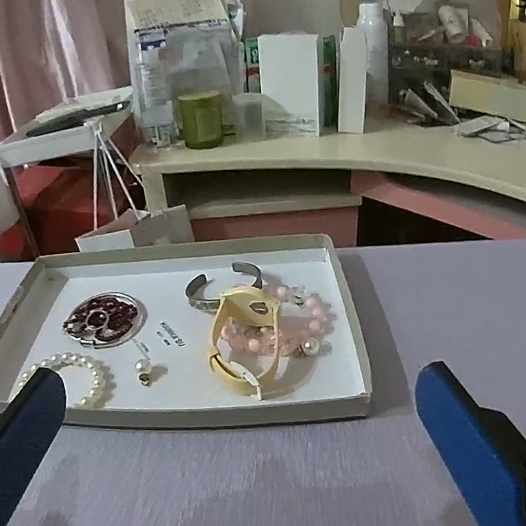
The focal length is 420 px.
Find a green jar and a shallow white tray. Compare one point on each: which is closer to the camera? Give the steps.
Green jar: pixel (202, 110), depth ≈ 69.3 cm
Shallow white tray: pixel (331, 385), depth ≈ 27.6 cm
Comparison: 27.6 < 69.3
Closer: shallow white tray
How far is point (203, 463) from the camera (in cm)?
23.5
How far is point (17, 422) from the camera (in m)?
0.080
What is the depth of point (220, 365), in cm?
27.5
